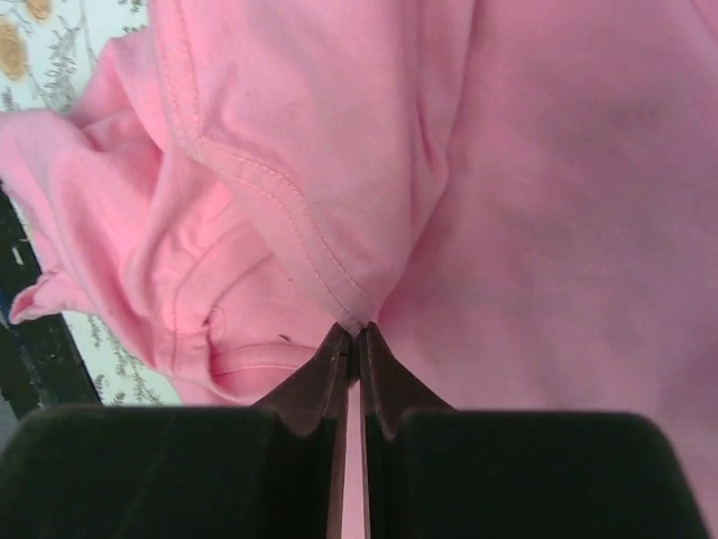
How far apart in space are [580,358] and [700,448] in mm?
39

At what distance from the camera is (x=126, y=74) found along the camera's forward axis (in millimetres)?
162

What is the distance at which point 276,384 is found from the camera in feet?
0.617

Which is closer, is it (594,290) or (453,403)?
(594,290)

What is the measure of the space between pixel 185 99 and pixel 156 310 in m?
0.100

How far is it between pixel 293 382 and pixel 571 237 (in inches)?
3.71

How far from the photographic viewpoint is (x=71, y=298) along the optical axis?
0.761ft

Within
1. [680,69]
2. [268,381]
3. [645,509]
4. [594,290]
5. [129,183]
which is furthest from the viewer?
[268,381]

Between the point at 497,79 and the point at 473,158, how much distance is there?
0.078ft

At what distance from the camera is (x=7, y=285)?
30.6 cm

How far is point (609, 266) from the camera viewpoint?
0.130m

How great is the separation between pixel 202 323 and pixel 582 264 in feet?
0.504

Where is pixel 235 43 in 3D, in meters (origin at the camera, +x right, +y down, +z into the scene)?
(-0.034, -0.064, 0.121)

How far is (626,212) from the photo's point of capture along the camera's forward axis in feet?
0.405

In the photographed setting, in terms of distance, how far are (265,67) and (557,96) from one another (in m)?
0.082

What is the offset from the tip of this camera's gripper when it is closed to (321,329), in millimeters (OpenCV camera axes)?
(-15, 4, 39)

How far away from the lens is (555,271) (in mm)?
138

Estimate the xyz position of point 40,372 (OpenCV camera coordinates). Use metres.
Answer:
(-0.233, 0.071, 0.318)

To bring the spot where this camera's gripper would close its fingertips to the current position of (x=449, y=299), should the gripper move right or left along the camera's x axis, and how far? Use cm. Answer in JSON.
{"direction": "right", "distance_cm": 3.3}

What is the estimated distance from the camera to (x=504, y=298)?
0.148m

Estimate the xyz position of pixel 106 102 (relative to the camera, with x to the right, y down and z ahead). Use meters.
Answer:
(-0.101, -0.069, 0.175)

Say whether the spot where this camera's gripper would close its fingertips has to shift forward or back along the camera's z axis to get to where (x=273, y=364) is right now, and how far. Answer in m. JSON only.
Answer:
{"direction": "forward", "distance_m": 0.044}

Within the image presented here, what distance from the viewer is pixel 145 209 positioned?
16.7 cm

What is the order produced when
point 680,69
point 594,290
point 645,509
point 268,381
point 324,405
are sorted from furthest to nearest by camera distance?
point 268,381
point 594,290
point 680,69
point 324,405
point 645,509

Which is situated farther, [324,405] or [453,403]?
[453,403]

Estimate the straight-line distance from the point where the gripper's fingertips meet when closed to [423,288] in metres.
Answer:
0.031

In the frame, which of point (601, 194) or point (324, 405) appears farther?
point (601, 194)
